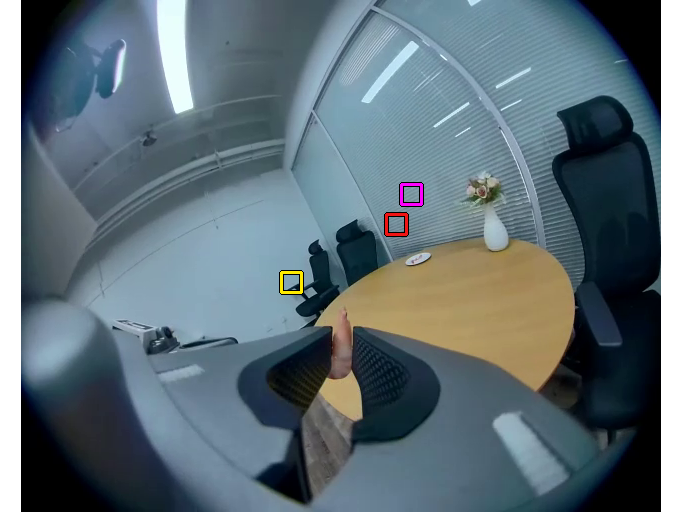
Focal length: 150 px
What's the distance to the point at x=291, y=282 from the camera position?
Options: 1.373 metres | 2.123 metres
2.123 metres

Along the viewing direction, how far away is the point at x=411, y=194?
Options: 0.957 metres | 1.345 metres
0.957 metres

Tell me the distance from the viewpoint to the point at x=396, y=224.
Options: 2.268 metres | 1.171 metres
1.171 metres

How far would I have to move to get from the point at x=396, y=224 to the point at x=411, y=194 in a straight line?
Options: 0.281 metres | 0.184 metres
0.281 metres

